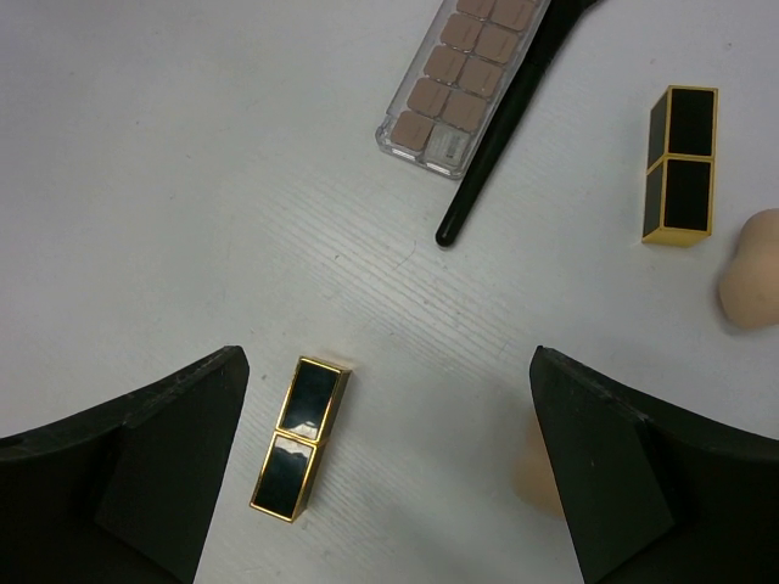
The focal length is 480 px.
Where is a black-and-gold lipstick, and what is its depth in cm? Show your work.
Position in the image: (301, 438)
Edges: (273, 516), (325, 362)
Size in the image = sqrt((325 - 273)^2 + (516 - 362)^2) = 163 px
Actual size: about 7.4 cm
Distance = focal length * actual size / size in the image = 480 * 7.4 / 163 = 21.8 cm
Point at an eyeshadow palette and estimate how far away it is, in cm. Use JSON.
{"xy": [457, 79], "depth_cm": 25.5}
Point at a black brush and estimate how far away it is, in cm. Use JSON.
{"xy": [497, 134], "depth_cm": 24.8}
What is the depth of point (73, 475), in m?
0.070
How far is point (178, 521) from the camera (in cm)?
10.3
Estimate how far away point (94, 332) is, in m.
0.267
